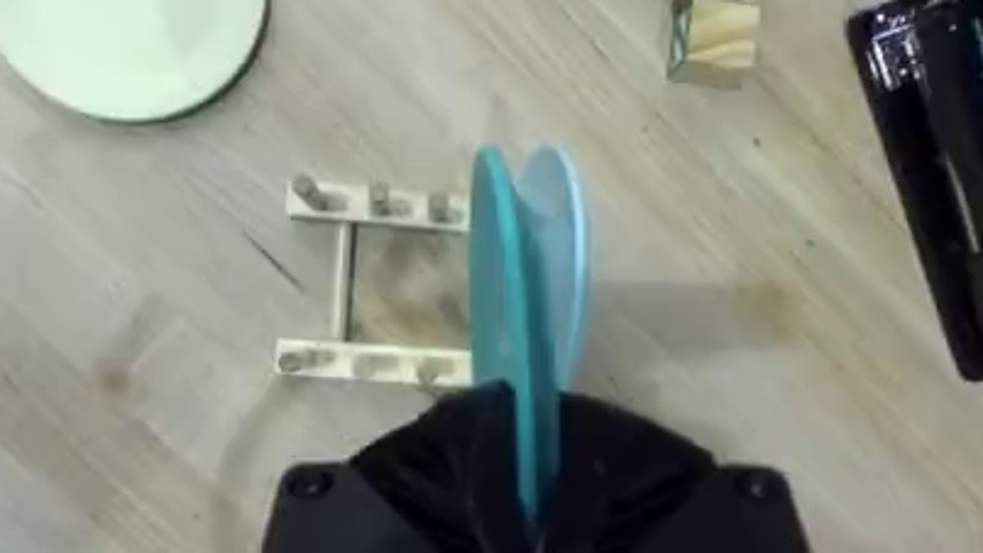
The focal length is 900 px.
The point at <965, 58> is 5.6 centimetres above the table.
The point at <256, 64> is 0.0 centimetres above the table.
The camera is 40.5 centimetres above the table.
